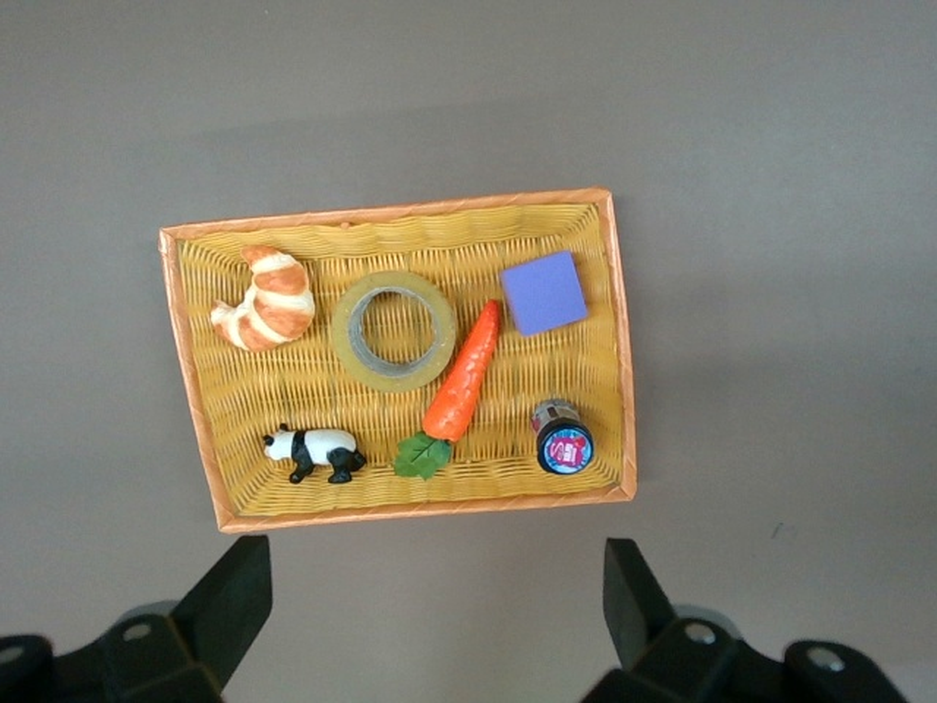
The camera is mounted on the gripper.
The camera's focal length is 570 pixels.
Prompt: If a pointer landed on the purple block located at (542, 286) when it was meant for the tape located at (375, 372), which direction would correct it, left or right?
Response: left

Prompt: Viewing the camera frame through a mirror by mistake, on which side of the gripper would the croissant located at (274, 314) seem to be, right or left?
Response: right

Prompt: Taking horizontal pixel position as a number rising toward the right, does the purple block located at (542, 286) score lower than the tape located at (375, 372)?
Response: no

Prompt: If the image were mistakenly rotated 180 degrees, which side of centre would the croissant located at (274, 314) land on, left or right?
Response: right

